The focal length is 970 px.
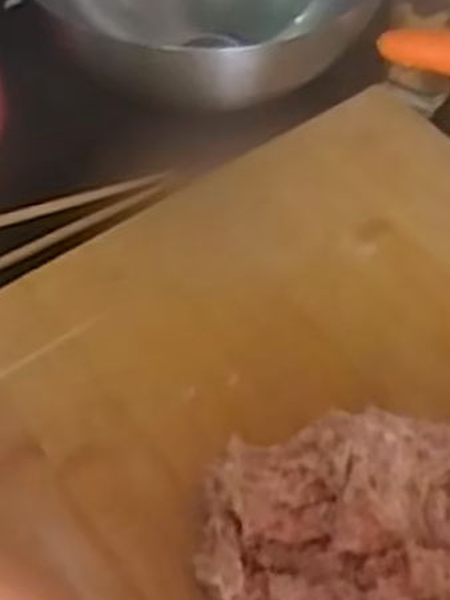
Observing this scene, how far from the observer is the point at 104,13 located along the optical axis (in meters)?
0.694

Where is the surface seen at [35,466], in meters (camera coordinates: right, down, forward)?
(-0.099, 0.086, 0.545)

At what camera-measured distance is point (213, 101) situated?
0.634m

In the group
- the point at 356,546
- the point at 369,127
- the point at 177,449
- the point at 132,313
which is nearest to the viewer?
the point at 356,546

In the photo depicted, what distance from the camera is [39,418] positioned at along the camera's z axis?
56.6cm

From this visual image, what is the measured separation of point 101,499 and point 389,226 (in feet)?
0.807

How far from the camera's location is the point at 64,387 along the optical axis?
575mm

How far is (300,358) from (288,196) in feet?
0.378

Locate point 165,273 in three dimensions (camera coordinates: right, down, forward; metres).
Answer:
(-0.036, -0.017, 0.608)

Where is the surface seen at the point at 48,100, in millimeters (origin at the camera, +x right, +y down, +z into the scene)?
(-128, -146, 706)

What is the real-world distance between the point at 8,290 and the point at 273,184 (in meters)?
0.178

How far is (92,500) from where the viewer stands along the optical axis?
0.531 m

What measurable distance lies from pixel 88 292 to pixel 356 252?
16.8 cm

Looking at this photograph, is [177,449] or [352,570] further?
[177,449]

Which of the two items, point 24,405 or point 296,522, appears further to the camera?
point 24,405

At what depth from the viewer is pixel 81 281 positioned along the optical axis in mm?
611

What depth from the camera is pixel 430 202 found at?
638 mm

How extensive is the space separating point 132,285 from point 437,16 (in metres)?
0.299

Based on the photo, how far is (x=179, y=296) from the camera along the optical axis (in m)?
0.600

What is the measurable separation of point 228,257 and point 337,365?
0.318ft

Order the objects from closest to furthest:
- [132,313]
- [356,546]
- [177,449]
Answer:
[356,546], [177,449], [132,313]

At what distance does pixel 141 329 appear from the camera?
59.1 centimetres

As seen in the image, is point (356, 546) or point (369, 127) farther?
point (369, 127)
